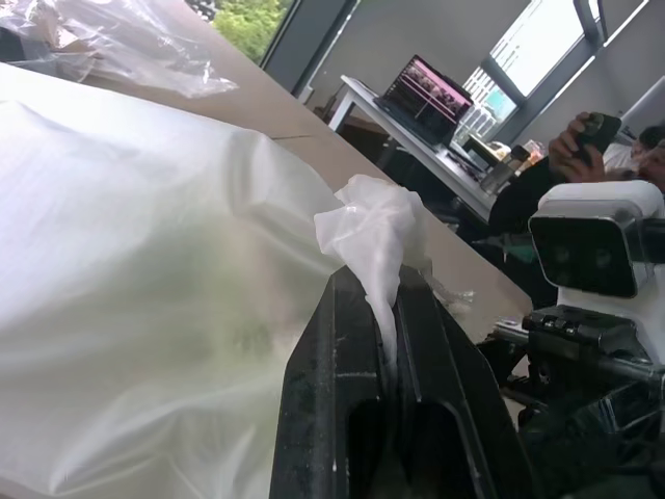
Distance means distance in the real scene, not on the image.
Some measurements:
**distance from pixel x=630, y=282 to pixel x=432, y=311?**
My estimate is 12.4 cm.

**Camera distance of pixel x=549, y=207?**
16.9 cm.

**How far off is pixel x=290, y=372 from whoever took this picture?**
Estimated at 6.3 cm.

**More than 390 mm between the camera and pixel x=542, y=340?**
No

